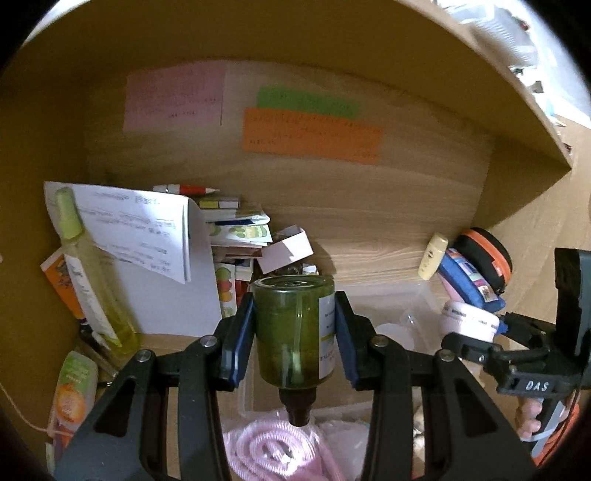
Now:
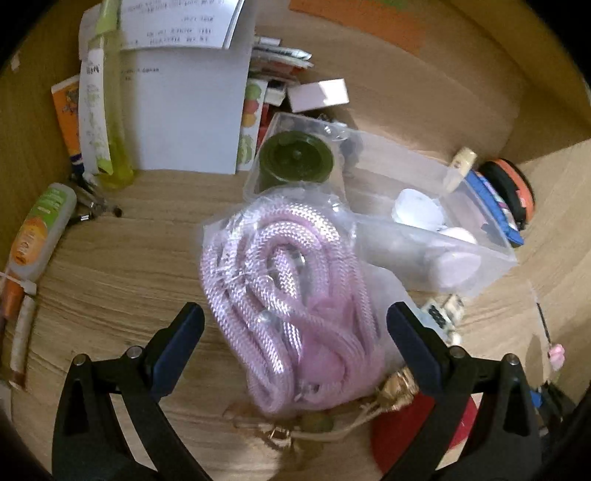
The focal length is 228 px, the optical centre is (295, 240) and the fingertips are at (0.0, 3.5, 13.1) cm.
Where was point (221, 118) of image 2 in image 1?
[201, 301]
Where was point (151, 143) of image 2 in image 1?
[145, 315]
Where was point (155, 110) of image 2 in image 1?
[142, 293]
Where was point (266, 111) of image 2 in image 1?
[239, 284]
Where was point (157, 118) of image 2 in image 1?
[146, 300]
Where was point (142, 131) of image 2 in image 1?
[134, 306]
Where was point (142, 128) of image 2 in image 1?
[134, 303]
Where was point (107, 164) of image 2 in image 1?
[115, 340]
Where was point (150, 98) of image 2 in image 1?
[134, 282]
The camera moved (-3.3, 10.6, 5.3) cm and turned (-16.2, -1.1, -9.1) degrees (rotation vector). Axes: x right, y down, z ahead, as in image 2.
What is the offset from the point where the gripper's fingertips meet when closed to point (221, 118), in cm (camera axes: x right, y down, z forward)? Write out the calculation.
Same point in image 1: (201, 301)
Lens distortion: too large to triangulate
Depth by eye ≈ 19.7 cm
Right of the camera ≈ -7.5 cm
Down from the camera ≈ -12.2 cm
Offset = (right, down, depth) − fingertips = (-7.5, -12.2, 19.7) − (0.0, 3.5, 13.1) = (-7.5, -15.7, 6.6) cm
Between the fingers? no
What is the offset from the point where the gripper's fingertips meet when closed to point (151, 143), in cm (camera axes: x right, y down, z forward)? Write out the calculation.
Same point in image 1: (145, 315)
Lens distortion: too large to triangulate
Depth by eye ≈ 20.1 cm
Right of the camera ≈ -16.0 cm
Down from the camera ≈ -10.9 cm
Offset = (right, down, depth) − fingertips = (-16.0, -10.9, 20.1) − (0.0, 3.5, 13.1) = (-16.0, -14.4, 7.0) cm
Between the fingers? no
